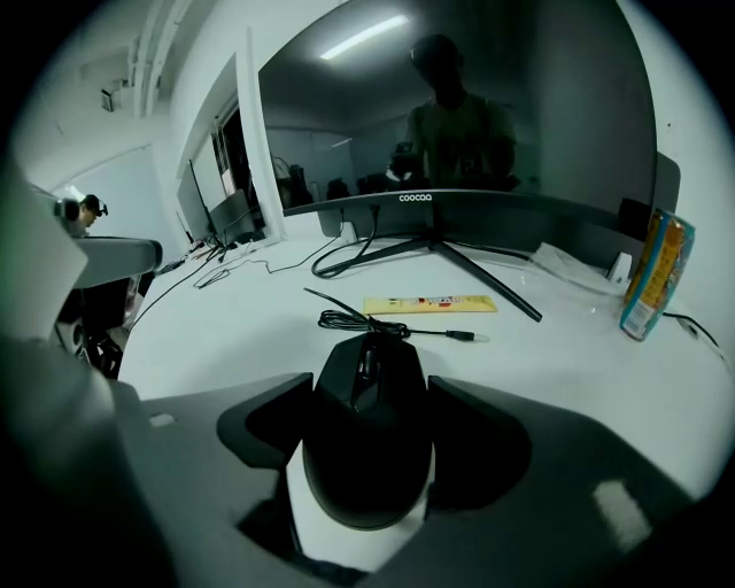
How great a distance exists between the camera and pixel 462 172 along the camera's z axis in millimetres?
162

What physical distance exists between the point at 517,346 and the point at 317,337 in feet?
0.65

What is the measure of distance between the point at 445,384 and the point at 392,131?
0.27 metres

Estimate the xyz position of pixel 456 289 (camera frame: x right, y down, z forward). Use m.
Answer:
(0.112, 0.000, 0.209)

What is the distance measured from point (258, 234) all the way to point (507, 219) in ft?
2.34

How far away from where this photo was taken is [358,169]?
22.4cm

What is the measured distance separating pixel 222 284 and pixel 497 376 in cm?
54.4

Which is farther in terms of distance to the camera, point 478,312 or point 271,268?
point 271,268

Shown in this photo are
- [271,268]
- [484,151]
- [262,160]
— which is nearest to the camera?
[484,151]

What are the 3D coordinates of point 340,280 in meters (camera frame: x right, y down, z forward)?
(-0.047, -0.015, 0.276)

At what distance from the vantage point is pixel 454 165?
0.533 ft

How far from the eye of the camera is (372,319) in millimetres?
185

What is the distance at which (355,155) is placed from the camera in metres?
0.21

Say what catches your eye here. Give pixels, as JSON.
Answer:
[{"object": "mouse", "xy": [364, 459]}]

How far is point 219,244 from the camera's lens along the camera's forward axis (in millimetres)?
855

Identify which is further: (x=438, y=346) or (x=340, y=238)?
(x=340, y=238)

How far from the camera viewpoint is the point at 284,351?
0.17 metres

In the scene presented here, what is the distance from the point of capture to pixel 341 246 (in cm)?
42.6
